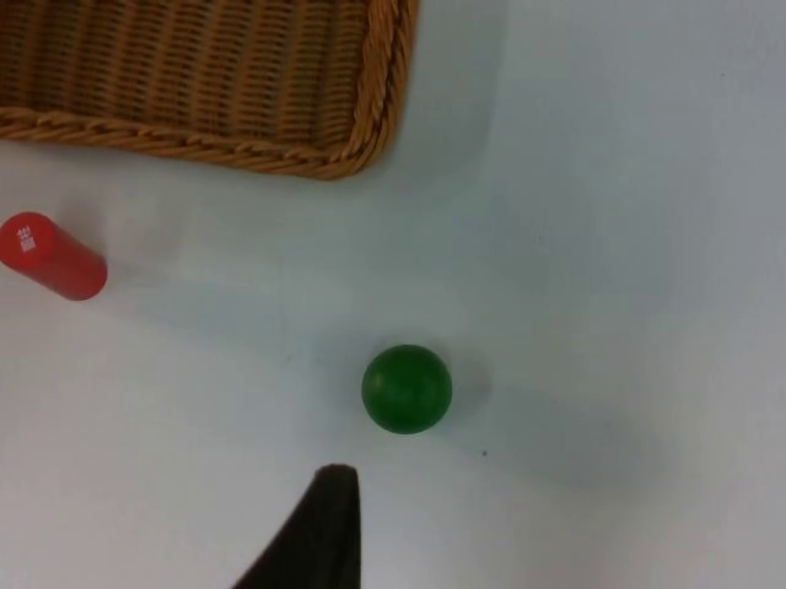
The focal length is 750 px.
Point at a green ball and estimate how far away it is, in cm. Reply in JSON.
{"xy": [408, 387], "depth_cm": 35.1}
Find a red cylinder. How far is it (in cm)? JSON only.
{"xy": [37, 248], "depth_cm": 35.2}
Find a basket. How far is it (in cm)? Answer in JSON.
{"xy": [274, 86], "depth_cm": 42.2}
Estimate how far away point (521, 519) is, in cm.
36.9
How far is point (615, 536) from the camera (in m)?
0.37
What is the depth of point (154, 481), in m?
0.38
